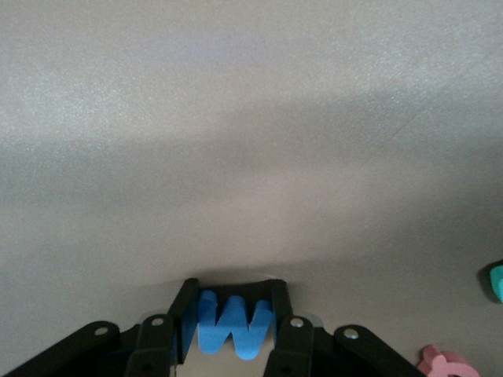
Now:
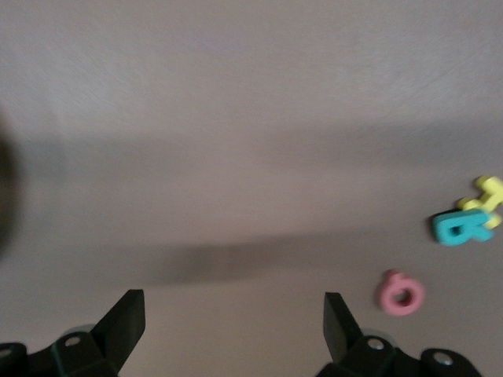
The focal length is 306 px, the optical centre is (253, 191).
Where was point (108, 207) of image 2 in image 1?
[11, 295]
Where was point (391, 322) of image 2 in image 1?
out of view
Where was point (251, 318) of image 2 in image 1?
out of view
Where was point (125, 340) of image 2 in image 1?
on the gripper
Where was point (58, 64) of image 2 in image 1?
out of view
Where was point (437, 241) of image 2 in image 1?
[498, 302]
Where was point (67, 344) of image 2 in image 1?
on the gripper
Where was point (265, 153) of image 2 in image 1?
[224, 199]
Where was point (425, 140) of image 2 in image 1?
[468, 157]
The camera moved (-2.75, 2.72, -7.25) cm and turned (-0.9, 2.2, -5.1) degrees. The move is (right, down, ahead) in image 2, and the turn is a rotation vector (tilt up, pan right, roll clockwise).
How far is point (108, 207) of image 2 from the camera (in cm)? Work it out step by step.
In image 1: (11, 295)
Lens distortion: small
Corrected for the turn = (11, 295) rotated by (0.9, -2.2, 5.1) degrees = (-16, 270)
Disparity in x = -16 - 108 = -124 px
Pixels from centre = -16 - 253 = -269 px
Depth = (focal length * move right - pixels from centre * move ahead) / disparity = (306 * (-2.75) - (-269) * (-7.25)) / (-124) = (-841.5 - 1950.25) / (-124) = -2791.75 / (-124) = 22.5 cm
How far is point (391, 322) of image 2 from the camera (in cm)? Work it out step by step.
In image 1: out of view, so can't triangulate
Depth: about 25.2 cm
